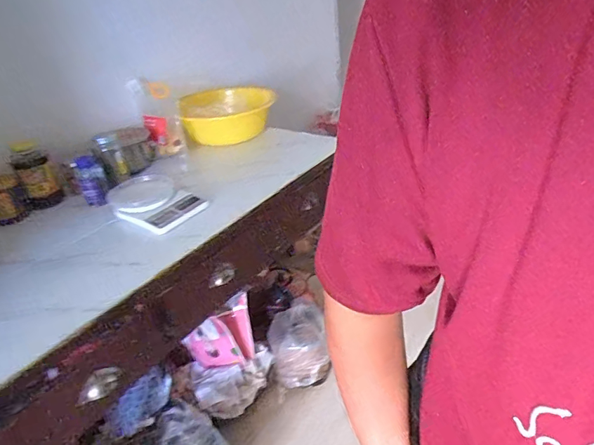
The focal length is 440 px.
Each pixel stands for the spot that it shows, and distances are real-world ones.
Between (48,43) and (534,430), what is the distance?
40.52 inches

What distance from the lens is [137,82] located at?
1.286 m

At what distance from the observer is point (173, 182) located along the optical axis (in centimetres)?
120.8

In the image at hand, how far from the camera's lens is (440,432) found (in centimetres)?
30.0

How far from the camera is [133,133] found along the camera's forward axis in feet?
4.205

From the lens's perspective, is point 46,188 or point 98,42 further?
point 46,188

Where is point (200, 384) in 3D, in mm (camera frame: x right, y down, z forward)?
(-297, 500, 1345)

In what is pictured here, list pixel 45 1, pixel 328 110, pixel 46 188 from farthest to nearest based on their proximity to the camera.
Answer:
pixel 328 110 > pixel 46 188 > pixel 45 1

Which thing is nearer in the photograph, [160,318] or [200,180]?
[160,318]

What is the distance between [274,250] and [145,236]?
0.317 metres

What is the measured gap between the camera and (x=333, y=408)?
150.0cm

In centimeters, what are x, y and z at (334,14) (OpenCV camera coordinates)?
(16.1, -89.1, 187.2)

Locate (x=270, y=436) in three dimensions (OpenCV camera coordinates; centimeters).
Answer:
(-8.5, 69.0, 141.1)

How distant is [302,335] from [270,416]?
283mm

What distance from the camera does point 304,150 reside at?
138.9cm

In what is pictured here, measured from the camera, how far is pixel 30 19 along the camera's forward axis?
76.7cm

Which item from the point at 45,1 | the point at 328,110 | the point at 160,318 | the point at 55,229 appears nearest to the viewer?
the point at 45,1

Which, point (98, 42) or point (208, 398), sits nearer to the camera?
point (98, 42)

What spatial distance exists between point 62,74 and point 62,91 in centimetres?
10.2

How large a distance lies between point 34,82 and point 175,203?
0.444 m

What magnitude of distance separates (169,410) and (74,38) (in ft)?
3.301

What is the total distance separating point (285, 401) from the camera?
1.502 metres

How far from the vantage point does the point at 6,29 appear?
79.4cm
